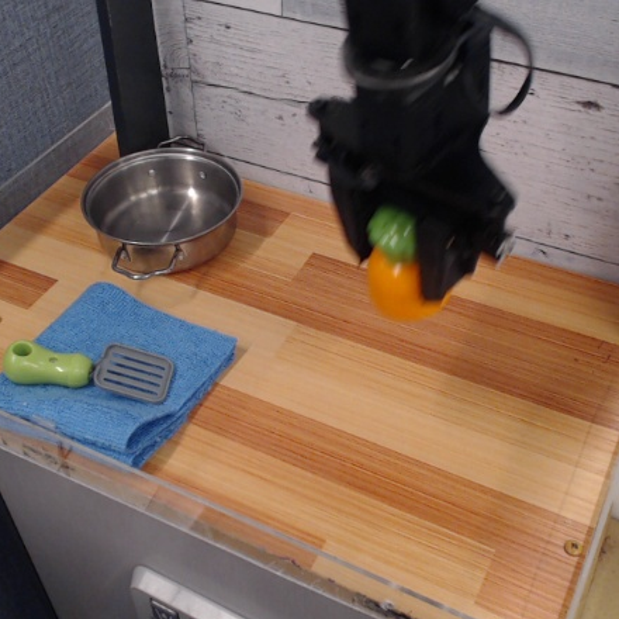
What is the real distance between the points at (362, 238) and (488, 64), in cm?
9.7
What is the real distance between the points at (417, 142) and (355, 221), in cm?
6.7
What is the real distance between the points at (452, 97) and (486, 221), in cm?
4.9
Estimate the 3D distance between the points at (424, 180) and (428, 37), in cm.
5.6
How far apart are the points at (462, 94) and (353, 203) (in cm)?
6.9
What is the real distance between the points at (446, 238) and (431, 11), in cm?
8.5
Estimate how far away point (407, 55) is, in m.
0.285
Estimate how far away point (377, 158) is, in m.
0.332
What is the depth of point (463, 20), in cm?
28.3
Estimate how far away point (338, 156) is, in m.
0.359
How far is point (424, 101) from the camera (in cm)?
30.2
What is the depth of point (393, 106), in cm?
30.4
